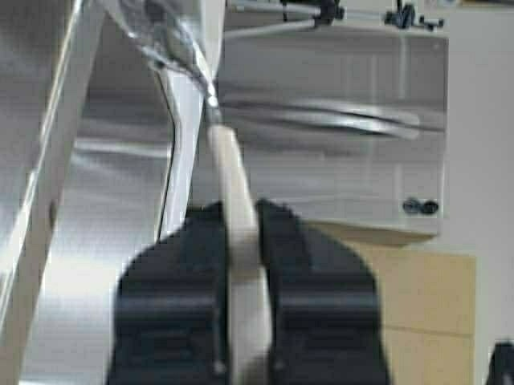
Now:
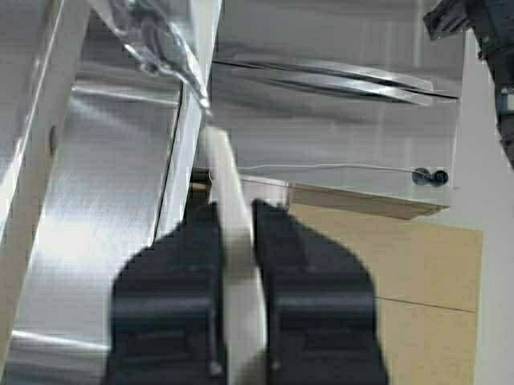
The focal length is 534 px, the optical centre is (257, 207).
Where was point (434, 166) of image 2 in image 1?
[424, 197]
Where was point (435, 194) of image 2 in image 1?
[427, 223]
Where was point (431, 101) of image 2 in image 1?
[418, 133]
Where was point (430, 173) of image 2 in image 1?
[421, 204]
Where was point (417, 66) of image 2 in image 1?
[403, 99]
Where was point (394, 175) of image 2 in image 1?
[385, 205]
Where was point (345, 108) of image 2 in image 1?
[335, 142]
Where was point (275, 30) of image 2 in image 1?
[266, 69]
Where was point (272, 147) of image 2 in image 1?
[266, 182]
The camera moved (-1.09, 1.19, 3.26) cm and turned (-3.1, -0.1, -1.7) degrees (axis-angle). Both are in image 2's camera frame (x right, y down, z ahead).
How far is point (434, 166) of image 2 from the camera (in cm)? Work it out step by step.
In image 1: (424, 197)
Lens distortion: small
Without the rotation = (424, 197) rotated by (3.1, 0.1, 1.7) degrees = (426, 173)
Disparity in x = 426 - 434 = -8 px, too small to triangulate
Depth by eye ~ 137.1 cm
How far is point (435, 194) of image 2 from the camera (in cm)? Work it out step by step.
In image 1: (427, 223)
Lens distortion: small
Without the rotation = (427, 223) rotated by (3.1, 0.1, 1.7) degrees = (428, 199)
Disparity in x = 428 - 435 = -7 px, too small to triangulate
Depth by eye ~ 136.0 cm
